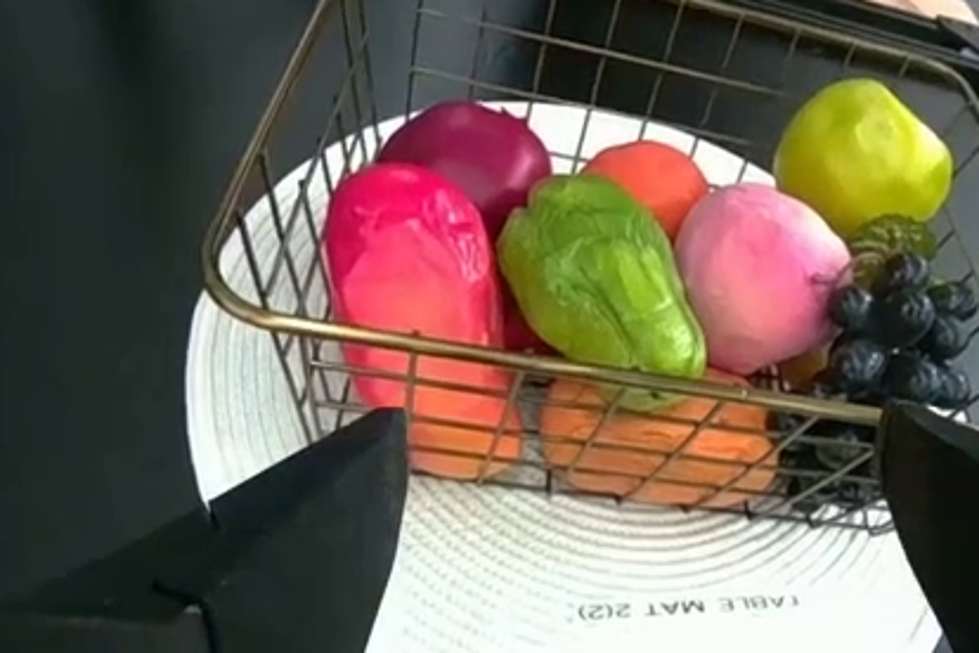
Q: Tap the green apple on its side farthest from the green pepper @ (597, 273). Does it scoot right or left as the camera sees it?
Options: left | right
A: left
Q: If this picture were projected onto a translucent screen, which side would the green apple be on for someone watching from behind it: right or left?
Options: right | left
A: left
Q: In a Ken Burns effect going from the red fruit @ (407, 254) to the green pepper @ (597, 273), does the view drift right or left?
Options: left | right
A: right
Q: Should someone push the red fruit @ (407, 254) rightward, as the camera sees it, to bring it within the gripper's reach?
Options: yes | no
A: yes
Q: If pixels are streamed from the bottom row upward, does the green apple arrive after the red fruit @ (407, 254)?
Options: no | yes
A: yes
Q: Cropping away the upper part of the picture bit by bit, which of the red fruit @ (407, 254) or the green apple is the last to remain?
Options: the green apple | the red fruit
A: the red fruit
